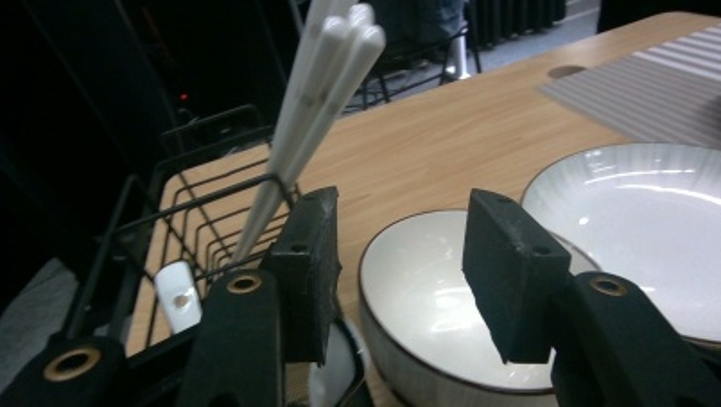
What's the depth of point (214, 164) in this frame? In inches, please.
It's roughly 21.0 in from the lens.
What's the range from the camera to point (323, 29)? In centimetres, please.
It's about 11.3 cm away.
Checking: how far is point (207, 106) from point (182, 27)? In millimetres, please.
Around 355 mm, point to point.
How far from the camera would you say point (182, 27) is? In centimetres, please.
173.6 cm or so.
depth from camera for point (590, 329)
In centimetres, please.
It's 6.1 cm away.
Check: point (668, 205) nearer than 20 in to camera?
yes
